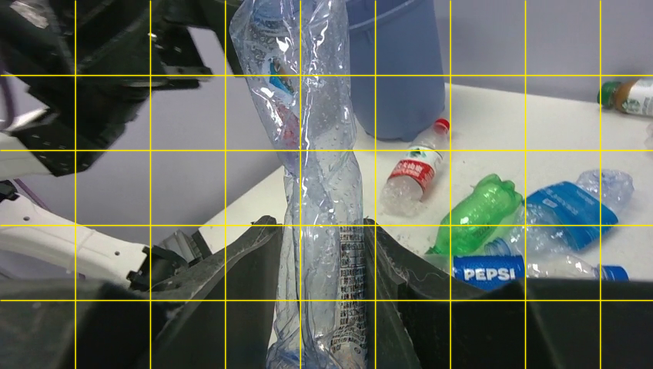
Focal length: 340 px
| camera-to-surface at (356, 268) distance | 0.11 m. |
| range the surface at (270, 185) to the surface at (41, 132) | 0.53 m. |
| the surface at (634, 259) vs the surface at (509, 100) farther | The surface at (509, 100). |
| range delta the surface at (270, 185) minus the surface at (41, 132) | 0.51 m. |
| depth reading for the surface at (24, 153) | 0.33 m. |
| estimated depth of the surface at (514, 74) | 0.71 m. |
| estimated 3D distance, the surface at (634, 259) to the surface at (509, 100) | 0.41 m. |
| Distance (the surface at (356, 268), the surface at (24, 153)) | 0.38 m. |
